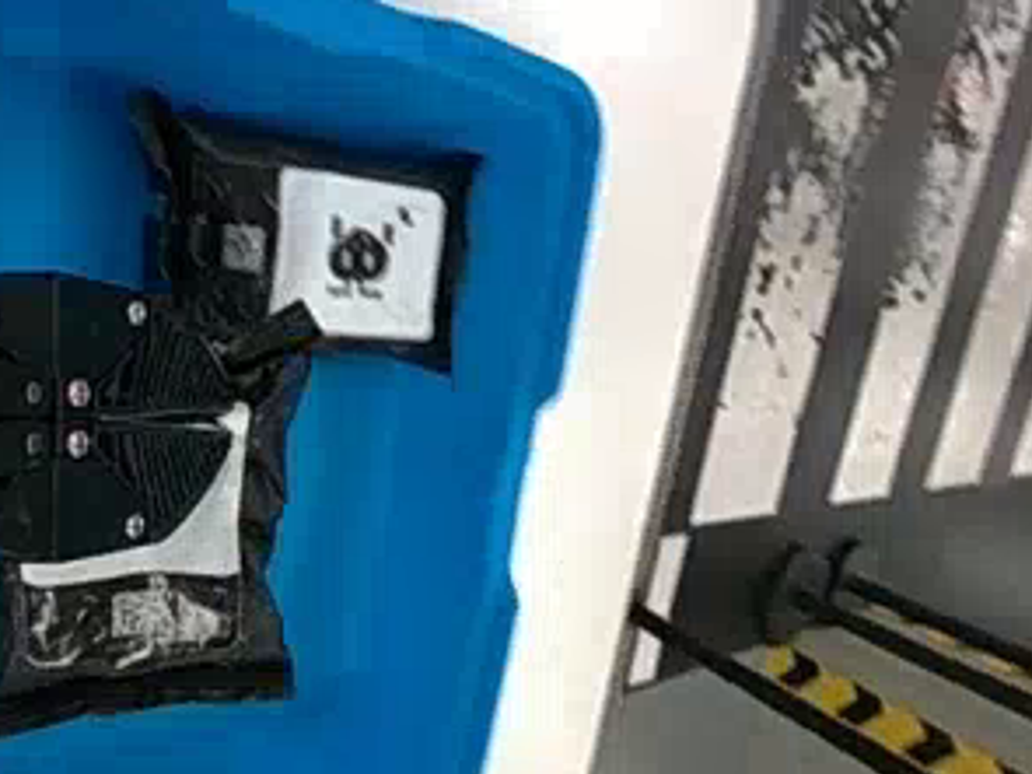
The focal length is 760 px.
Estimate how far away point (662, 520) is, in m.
1.826
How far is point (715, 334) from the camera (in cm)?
175.3
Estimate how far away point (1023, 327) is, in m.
2.987
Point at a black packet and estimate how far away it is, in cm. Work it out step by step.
Pixel: (299, 218)
Endpoints: (159, 209), (463, 259)
Size in pixels = sqrt((463 - 159)^2 + (259 - 209)^2) = 308 px
Physical size ≈ 11.1 cm
Depth = focal length * physical size / size in pixels = 760 * 11.1 / 308 = 27.4 cm
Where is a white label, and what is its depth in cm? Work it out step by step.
Pixel: (358, 225)
Endpoints: (347, 337), (365, 181)
Size in pixels = sqrt((365 - 347)^2 + (337 - 181)^2) = 157 px
Physical size ≈ 5.6 cm
Depth = focal length * physical size / size in pixels = 760 * 5.6 / 157 = 27.1 cm
